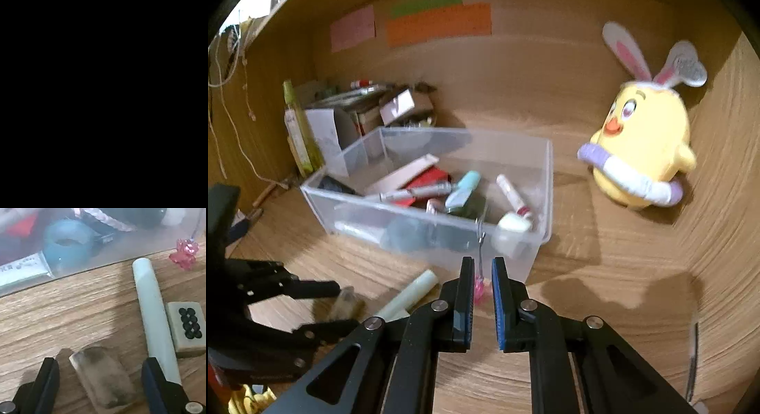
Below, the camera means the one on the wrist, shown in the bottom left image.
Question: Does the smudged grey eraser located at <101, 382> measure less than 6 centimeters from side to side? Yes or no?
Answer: yes

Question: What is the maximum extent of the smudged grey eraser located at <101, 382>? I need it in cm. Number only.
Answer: 3.9

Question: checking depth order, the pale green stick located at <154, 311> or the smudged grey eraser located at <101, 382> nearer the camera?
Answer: smudged grey eraser

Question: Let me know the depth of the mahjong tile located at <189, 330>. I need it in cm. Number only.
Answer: 13.5

